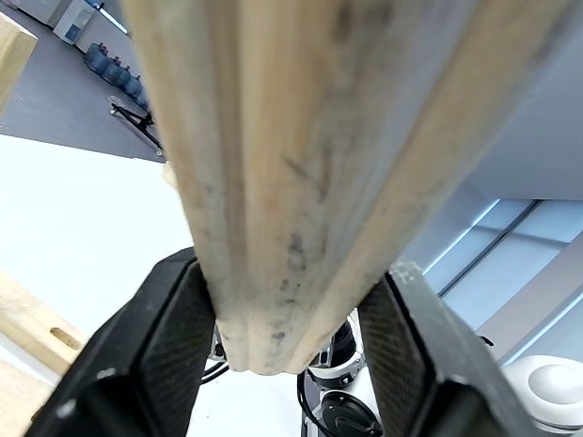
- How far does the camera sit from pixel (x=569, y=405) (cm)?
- Around 20.3cm
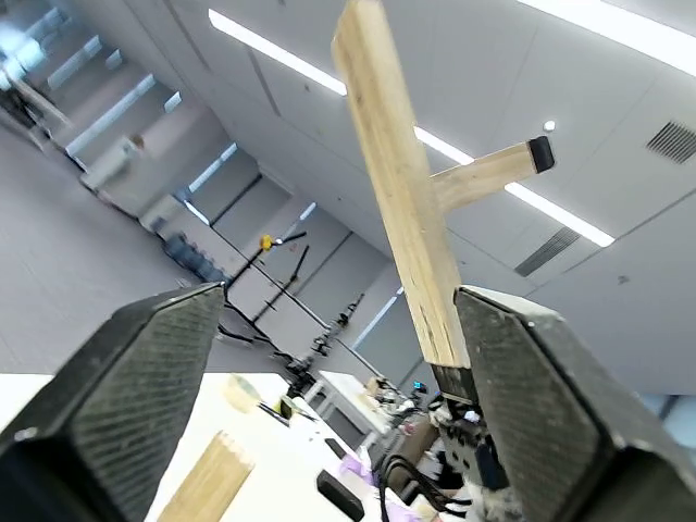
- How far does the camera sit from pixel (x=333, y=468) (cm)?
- Around 102.0cm
